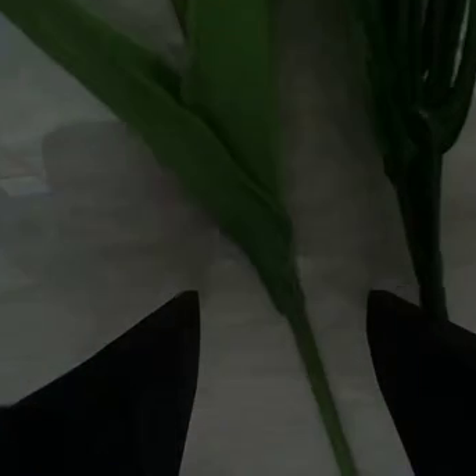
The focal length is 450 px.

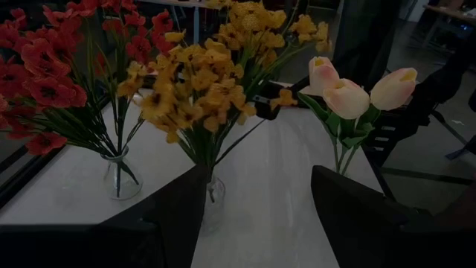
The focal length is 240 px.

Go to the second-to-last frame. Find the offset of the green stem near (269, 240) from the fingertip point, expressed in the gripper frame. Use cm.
left by 0.4, then up by 1.7, then forward by 0.2
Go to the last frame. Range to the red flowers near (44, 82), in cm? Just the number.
21.4
